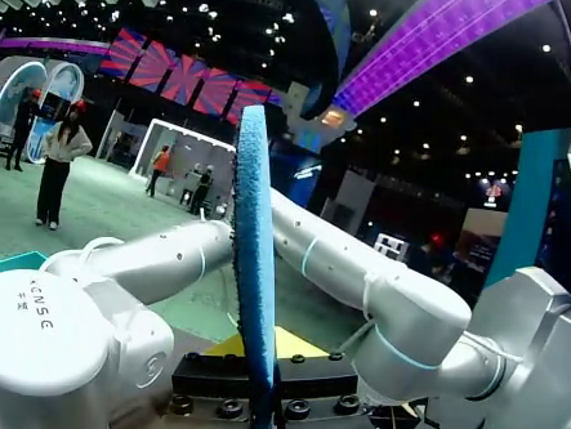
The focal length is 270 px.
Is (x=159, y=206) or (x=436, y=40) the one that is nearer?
(x=436, y=40)

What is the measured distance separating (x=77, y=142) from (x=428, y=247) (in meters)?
6.317

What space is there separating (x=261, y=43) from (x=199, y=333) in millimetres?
6149

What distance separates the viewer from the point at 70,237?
2.625m

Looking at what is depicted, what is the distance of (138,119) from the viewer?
6.429 metres

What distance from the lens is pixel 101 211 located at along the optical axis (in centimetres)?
388.7

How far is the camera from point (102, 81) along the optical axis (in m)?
5.784

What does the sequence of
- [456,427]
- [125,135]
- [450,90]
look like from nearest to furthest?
[456,427] < [450,90] < [125,135]

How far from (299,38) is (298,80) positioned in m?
1.644

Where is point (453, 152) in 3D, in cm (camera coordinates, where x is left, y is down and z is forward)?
(-411.0, -156.7, 568.3)

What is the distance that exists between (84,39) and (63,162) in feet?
21.040

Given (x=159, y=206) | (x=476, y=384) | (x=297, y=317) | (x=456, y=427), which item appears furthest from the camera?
(x=159, y=206)

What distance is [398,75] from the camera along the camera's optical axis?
4.690 m

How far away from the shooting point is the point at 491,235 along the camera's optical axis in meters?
3.977

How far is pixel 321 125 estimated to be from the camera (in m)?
6.787

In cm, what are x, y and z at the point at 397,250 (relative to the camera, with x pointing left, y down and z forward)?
(-242.2, 75.4, 551.0)

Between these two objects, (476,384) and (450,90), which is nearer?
(476,384)

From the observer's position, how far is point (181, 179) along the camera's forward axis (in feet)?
22.378

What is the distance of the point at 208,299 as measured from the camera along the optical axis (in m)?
3.021

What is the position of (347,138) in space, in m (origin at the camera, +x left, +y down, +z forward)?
(-1.588, -1.961, 6.717)

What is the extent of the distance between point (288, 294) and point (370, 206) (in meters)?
3.389

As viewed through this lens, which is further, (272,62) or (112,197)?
(272,62)

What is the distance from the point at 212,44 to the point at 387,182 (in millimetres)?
5708
